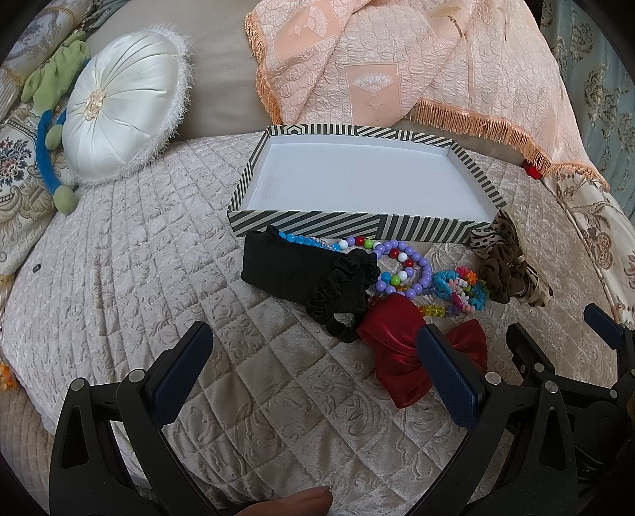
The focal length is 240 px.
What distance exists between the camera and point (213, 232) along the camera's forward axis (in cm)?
26.0

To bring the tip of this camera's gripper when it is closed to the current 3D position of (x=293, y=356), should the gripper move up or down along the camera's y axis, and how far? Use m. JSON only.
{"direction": "down", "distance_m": 0.036}

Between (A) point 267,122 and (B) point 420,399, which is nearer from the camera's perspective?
(B) point 420,399

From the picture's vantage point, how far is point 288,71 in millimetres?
361

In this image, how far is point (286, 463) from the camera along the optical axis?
0.118 meters

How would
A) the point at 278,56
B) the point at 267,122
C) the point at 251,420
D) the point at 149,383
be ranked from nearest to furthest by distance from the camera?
the point at 149,383 < the point at 251,420 < the point at 278,56 < the point at 267,122

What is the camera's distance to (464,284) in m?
0.193

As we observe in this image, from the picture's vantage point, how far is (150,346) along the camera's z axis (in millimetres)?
169

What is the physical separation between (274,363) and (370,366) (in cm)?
7.1

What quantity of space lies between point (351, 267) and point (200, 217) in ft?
0.691

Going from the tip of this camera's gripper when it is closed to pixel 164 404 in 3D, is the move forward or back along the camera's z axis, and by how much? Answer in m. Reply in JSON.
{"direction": "back", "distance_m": 0.069}

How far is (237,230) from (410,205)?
205mm

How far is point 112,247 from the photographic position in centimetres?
25.0

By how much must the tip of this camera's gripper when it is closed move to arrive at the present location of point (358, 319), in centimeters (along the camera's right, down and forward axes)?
(3.3, 0.9, 4.4)

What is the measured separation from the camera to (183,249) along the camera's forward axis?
0.245m

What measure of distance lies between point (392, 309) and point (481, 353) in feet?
0.280

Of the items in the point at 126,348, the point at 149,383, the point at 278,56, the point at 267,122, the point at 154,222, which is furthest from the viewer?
the point at 267,122

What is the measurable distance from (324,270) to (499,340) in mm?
173

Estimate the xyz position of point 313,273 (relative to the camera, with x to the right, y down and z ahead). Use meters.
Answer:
(-0.001, 0.009, 0.170)

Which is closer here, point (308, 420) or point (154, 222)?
point (308, 420)

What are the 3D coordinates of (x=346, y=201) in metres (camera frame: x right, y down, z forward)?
(0.038, -0.071, 0.285)

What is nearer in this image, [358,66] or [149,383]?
[149,383]

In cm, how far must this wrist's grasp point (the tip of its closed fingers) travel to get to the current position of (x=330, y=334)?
5.8

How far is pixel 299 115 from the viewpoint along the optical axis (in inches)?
17.20

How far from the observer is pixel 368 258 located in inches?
6.77

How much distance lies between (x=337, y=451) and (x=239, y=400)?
0.076m

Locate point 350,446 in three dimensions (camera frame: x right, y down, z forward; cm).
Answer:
(2.4, 12.2, 12.5)
